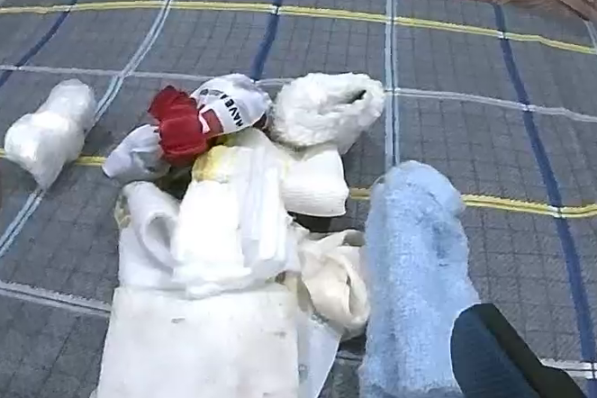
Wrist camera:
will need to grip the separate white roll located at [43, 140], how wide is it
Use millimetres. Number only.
38
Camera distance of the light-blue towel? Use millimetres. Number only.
200
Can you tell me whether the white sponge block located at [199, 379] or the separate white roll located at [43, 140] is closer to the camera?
white sponge block
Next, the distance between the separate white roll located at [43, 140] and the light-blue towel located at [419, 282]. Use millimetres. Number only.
228
